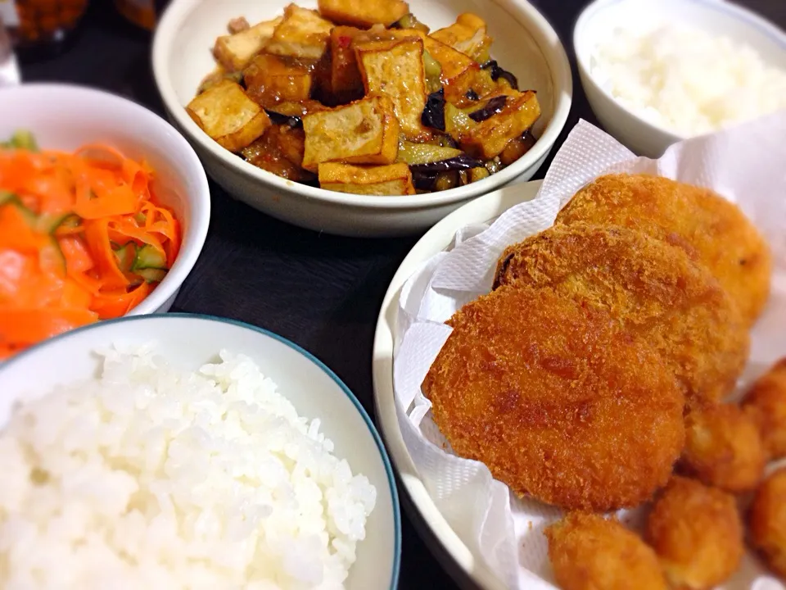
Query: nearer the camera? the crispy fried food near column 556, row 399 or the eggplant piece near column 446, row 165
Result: The crispy fried food.
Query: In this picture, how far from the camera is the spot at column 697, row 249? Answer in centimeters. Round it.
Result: 30 centimetres.
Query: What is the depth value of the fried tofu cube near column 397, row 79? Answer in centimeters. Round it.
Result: 35 centimetres.
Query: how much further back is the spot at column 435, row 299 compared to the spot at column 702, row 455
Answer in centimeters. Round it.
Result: 5 centimetres.
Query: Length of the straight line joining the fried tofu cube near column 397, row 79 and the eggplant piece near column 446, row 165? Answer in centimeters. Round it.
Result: 4 centimetres.
